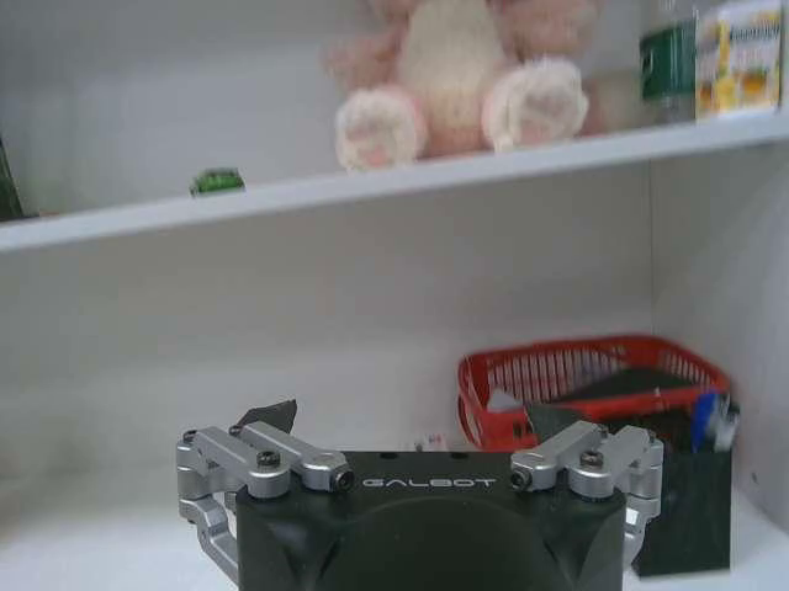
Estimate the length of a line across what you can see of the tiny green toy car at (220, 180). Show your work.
Actual span: about 4.2 cm
Endpoints: (192, 185), (240, 177)
Apparent span = sqrt((240 - 192)^2 + (185 - 177)^2) = 49 px
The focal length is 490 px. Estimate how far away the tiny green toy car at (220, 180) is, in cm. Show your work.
Depth = focal length * actual span / apparent span = 490 * 4.2 / 49 = 42.0 cm
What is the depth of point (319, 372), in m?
0.637
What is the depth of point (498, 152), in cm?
36.8
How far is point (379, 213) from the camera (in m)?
0.587
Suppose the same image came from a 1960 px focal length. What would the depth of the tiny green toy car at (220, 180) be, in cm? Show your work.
Depth = focal length * actual span / apparent span = 1960 * 4.2 / 49 = 168.0 cm
